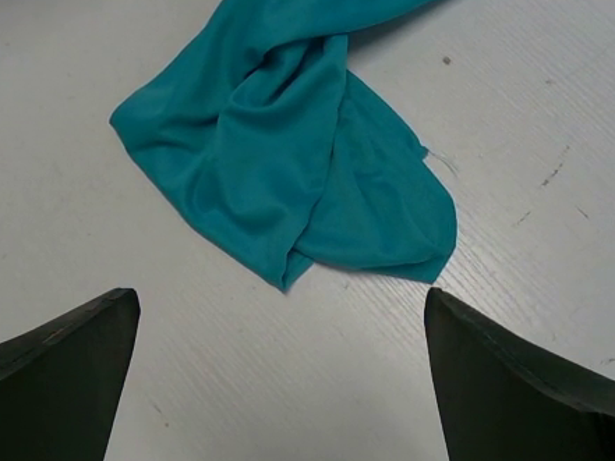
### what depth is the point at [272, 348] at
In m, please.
0.378 metres

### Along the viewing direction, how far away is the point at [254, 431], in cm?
36.9 centimetres

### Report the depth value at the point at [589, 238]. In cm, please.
36.5 centimetres

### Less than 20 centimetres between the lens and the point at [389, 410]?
no

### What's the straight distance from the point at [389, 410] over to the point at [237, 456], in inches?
4.3 inches

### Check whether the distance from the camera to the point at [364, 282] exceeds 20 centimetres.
yes

